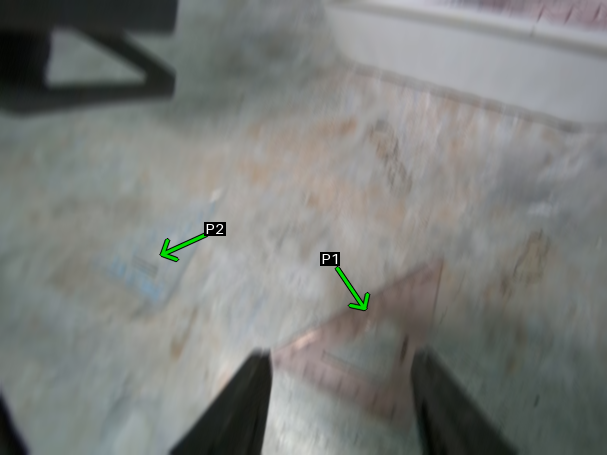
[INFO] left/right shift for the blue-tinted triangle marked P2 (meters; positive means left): +0.13
